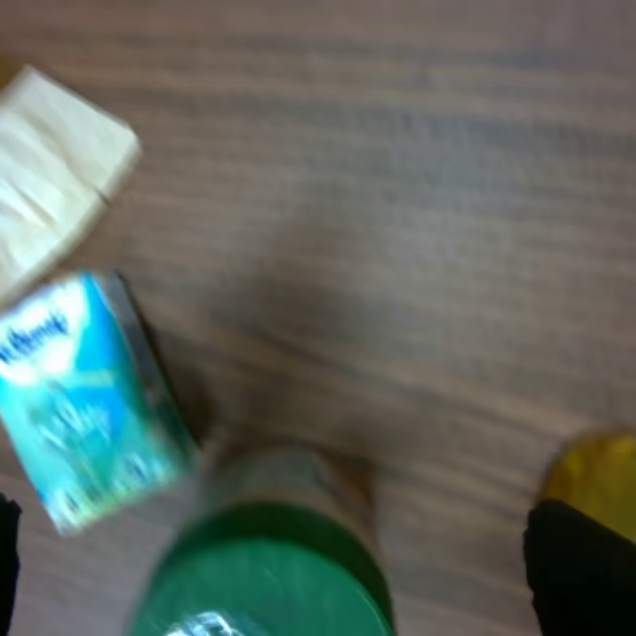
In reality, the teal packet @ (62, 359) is 2 inches wide.
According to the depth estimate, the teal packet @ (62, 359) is 7 inches from the camera.
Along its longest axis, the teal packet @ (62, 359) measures 3 inches.
